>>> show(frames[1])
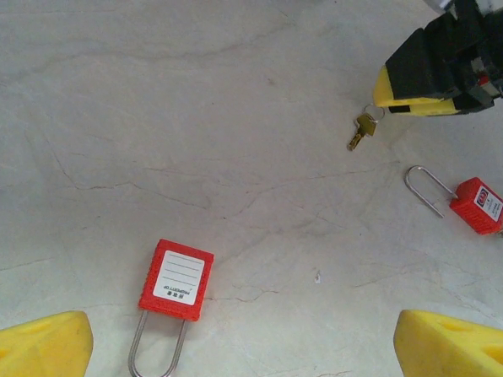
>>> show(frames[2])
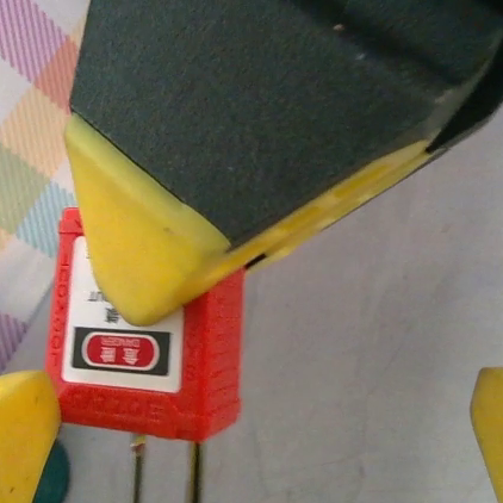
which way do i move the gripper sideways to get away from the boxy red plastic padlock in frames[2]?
Right.
